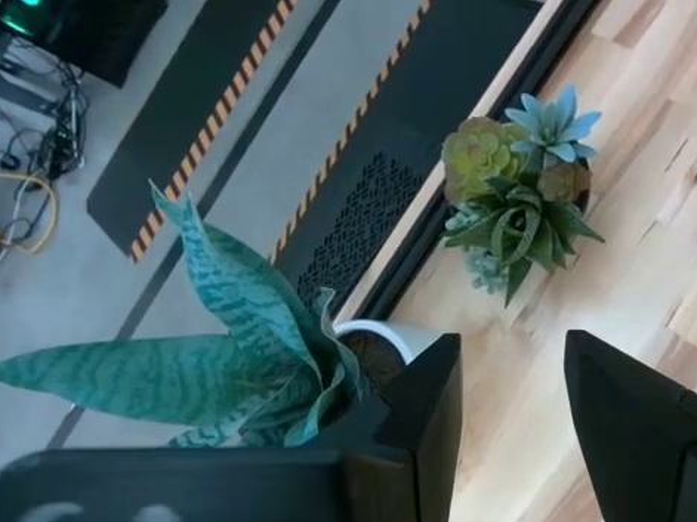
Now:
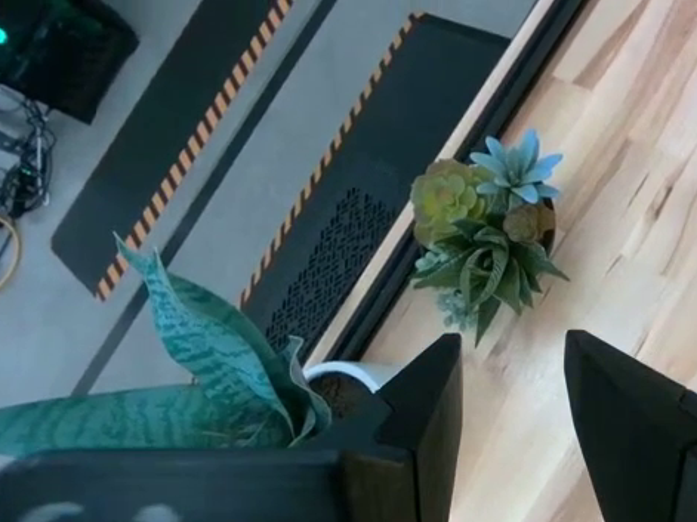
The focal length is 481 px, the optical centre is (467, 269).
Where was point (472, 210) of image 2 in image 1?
[505, 169]
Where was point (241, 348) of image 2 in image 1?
[273, 299]
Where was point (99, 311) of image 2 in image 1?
[133, 271]
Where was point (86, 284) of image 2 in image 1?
[120, 246]
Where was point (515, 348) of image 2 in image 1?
[544, 312]
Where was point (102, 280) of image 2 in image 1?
[135, 242]
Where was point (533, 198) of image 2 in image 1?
[569, 157]
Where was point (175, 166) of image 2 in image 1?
[203, 131]
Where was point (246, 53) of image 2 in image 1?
[273, 17]
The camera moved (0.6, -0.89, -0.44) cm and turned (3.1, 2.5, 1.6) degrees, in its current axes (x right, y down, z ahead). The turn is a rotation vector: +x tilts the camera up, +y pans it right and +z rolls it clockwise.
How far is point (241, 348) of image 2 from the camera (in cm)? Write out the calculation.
Match in image 1: (273, 299)
Lens distortion: small
Without the rotation = (273, 299) rotated by (-3.1, -2.5, -1.6) degrees = (248, 332)
Disparity in y = 332 - 348 = -16 px
Pixels from centre = 332 - 269 = 63 px
Depth = (focal length * move down - pixels from centre * move ahead) / disparity = (481 * (-0.89) - 63 * (-0.44)) / (-16) = (-428.09 - (-27.72)) / (-16) = -400.37 / (-16) = 25.0 cm
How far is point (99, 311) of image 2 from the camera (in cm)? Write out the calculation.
Match in image 1: (133, 271)
Lens distortion: small
Without the rotation = (133, 271) rotated by (-3.1, -2.5, -1.6) degrees = (101, 308)
Disparity in y = 308 - 311 = -3 px, too small to triangulate
Estimated depth ~ 180.5 cm
